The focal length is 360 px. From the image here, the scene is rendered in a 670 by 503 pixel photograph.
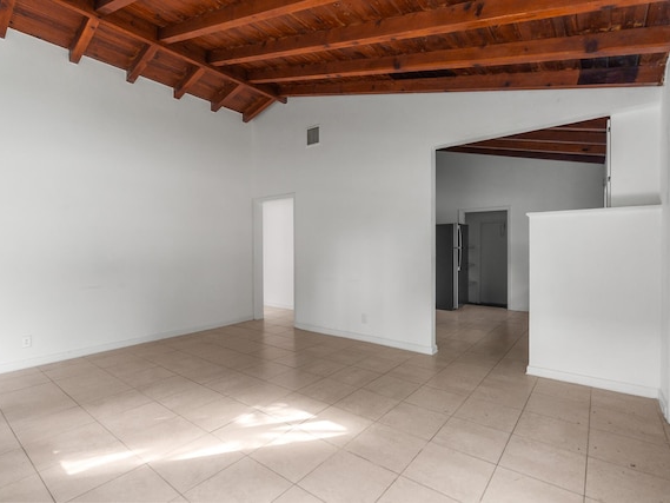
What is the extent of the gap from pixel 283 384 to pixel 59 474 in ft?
5.73

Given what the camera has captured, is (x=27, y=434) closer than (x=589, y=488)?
No

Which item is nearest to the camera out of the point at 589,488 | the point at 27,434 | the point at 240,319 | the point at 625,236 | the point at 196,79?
the point at 589,488

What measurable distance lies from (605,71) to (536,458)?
3.21m

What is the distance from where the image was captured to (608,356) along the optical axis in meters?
3.21

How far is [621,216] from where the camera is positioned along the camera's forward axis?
313cm

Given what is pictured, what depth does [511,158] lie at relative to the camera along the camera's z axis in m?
7.07

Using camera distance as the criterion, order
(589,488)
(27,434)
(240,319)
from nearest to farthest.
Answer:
(589,488) → (27,434) → (240,319)

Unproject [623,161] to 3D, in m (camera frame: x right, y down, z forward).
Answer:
(2.67, -0.83, 3.23)

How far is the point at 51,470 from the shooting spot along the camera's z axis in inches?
86.5

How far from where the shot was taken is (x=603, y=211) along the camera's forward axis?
3.21m

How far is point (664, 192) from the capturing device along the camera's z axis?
9.57ft

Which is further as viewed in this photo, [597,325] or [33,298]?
[33,298]

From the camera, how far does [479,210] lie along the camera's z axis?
7.48m

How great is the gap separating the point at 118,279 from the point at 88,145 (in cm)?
173

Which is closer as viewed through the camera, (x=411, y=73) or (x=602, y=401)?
(x=602, y=401)

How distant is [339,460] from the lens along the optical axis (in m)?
2.25

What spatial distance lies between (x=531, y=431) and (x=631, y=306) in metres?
1.55

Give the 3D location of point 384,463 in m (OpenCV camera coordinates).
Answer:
(0.31, 1.31, 2.20)

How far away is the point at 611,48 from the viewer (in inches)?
104

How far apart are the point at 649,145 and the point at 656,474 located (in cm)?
266

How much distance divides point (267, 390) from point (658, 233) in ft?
12.2

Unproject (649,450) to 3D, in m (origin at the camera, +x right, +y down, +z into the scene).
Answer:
(2.06, 1.30, 2.28)
